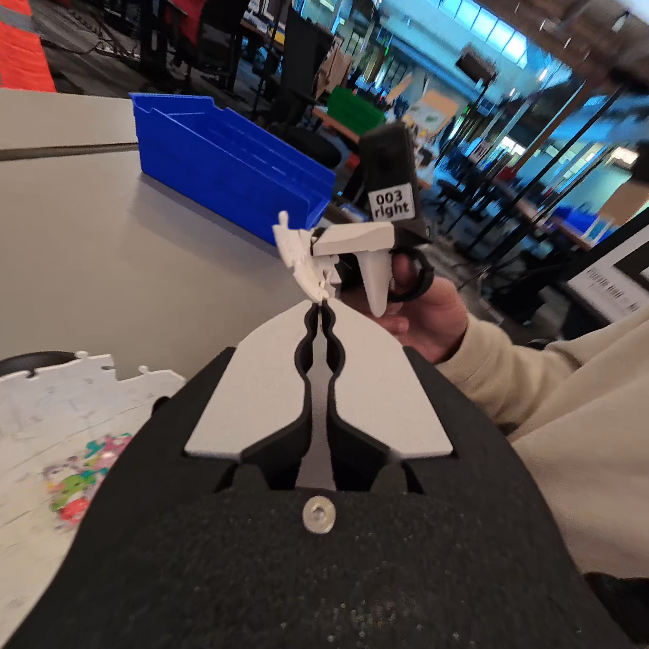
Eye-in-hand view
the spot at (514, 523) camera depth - 52mm
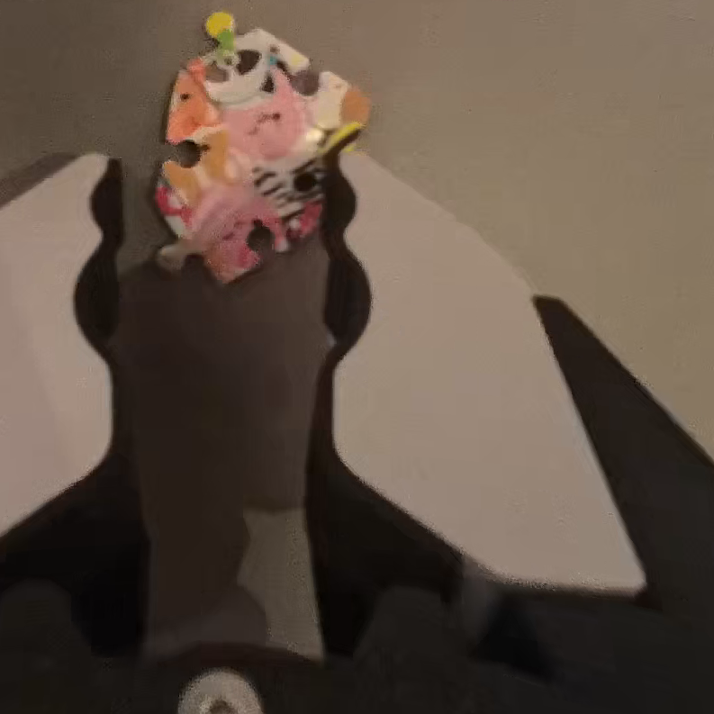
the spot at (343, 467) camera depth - 75mm
